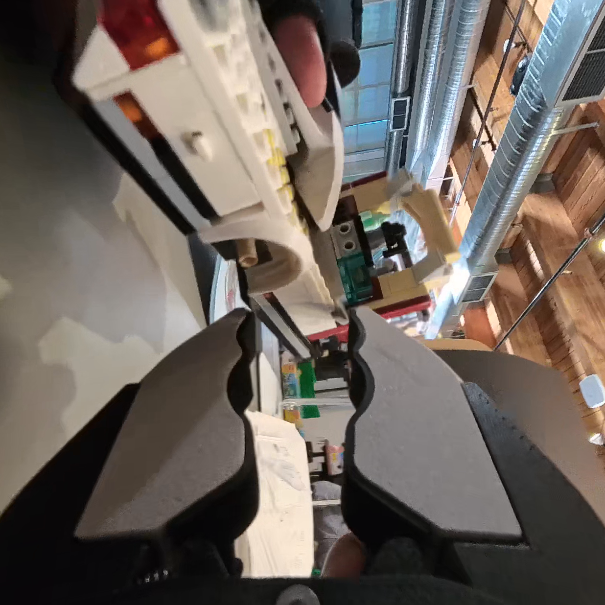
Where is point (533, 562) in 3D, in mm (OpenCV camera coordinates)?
(34, 39, 55)

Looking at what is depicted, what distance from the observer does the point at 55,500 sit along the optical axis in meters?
0.065

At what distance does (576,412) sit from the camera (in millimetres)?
681

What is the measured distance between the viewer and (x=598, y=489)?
0.587m

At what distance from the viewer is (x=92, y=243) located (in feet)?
0.585

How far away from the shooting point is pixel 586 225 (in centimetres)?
378.0

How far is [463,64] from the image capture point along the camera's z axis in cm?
488.6

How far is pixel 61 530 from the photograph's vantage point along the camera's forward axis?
60 mm

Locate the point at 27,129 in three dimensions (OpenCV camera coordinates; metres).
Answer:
(-0.100, -0.061, 0.151)

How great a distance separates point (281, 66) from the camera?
0.134m

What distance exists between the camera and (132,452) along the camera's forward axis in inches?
2.90
